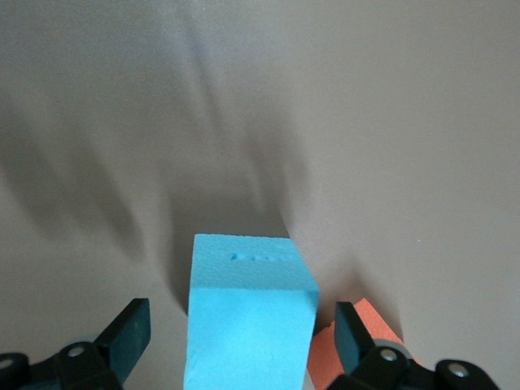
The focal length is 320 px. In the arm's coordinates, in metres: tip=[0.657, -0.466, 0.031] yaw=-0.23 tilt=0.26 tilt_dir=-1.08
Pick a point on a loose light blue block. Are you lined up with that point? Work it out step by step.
Loose light blue block: at (249, 313)
Going straight down, the gripper lands at: (242, 317)
Error right in the picture ≈ 0.002 m
Error up in the picture ≈ 0.018 m
Picture right, in the arm's axes = (cos(yaw), sin(yaw)) = (cos(-0.23), sin(-0.23)) = (0.974, -0.228)
Picture up, in the arm's axes = (-sin(yaw), cos(yaw)) = (0.228, 0.974)
Move = error right * picture right + error up * picture up = 0.002 * (0.974, -0.228) + 0.018 * (0.228, 0.974) = (0.006, 0.017) m
Target = tip + move = (0.657, -0.466) + (0.006, 0.017) = (0.663, -0.449) m
Distance to move = sqrt(0.006^2 + 0.017^2) = 0.018 m
Lined up (within 0.02 m)? 0.018 < 0.02, so yes
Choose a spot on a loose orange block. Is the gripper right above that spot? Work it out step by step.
Loose orange block: at (324, 357)
Going straight down, the gripper lands at: (242, 317)
Error right in the picture ≈ 0.053 m
Error up in the picture ≈ -0.051 m
Picture right, in the arm's axes = (cos(yaw), sin(yaw)) = (cos(-0.23), sin(-0.23)) = (0.974, -0.228)
Picture up, in the arm's axes = (-sin(yaw), cos(yaw)) = (0.228, 0.974)
Move = error right * picture right + error up * picture up = 0.053 * (0.974, -0.228) + (-0.051) * (0.228, 0.974) = (0.040, -0.062) m
Target = tip + move = (0.657, -0.466) + (0.040, -0.062) = (0.697, -0.528) m
Distance to move = sqrt(0.040^2 + (-0.062)^2) = 0.074 m
Lined up (within 0.02 m)? 0.074 >= 0.02, so no
